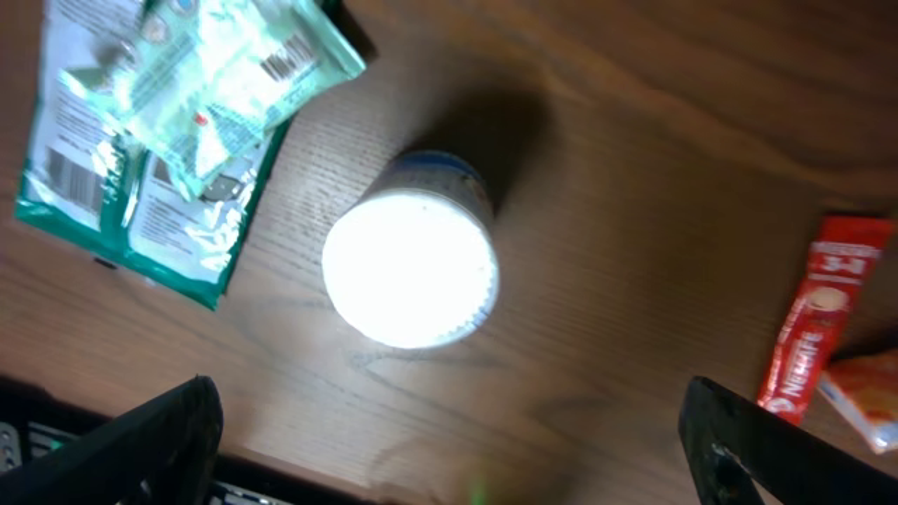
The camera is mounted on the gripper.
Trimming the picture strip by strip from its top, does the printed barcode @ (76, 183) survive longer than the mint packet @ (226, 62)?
Yes

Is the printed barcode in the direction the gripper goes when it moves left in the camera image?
Yes

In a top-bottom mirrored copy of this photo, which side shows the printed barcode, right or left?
Left

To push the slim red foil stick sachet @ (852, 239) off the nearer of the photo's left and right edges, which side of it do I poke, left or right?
Left

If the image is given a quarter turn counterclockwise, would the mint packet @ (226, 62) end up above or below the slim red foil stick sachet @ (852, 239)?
Below

